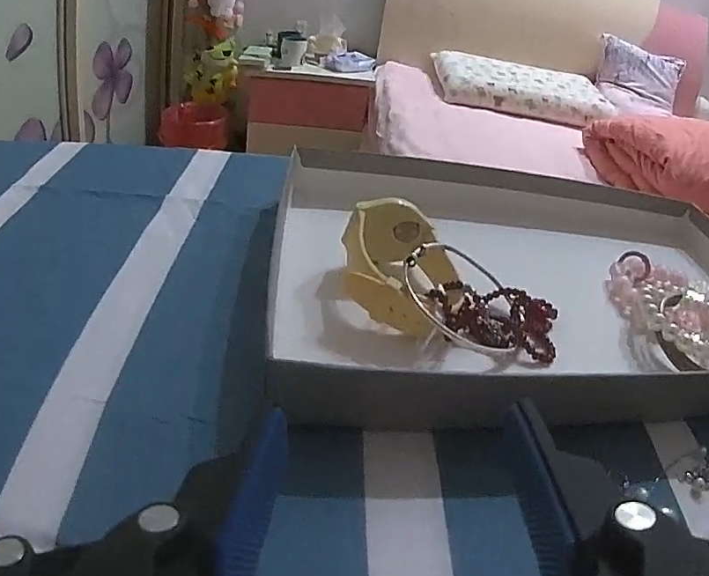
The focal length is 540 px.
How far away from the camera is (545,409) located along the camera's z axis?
0.671 ft

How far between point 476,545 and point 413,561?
0.93 inches

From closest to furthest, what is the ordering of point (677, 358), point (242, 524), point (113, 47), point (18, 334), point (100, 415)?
point (242, 524)
point (100, 415)
point (18, 334)
point (677, 358)
point (113, 47)

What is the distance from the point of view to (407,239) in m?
0.287

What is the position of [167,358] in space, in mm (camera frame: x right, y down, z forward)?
(-82, 30, 225)

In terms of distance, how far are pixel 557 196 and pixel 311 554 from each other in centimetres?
30.9

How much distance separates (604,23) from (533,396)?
2283mm

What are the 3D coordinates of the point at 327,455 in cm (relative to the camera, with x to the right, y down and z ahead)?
(-1.1, 6.2, 19.4)

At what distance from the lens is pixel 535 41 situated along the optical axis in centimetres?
197.1

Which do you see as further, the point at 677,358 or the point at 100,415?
the point at 677,358

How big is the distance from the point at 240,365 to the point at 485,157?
125.0cm

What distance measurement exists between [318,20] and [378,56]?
0.293 meters

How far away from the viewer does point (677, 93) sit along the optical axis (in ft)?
6.592

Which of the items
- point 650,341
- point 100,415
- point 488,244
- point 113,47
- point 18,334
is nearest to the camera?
point 100,415

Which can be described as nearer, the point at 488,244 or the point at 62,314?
the point at 62,314

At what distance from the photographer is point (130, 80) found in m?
1.740

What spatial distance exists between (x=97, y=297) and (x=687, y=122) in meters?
1.500

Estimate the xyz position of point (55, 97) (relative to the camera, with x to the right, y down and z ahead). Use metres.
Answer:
(-0.834, -0.517, 1.265)

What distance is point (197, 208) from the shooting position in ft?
1.104

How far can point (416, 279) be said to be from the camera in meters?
0.299

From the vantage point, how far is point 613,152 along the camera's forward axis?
1.398 m

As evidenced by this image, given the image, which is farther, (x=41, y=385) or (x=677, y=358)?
(x=677, y=358)

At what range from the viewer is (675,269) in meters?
0.352
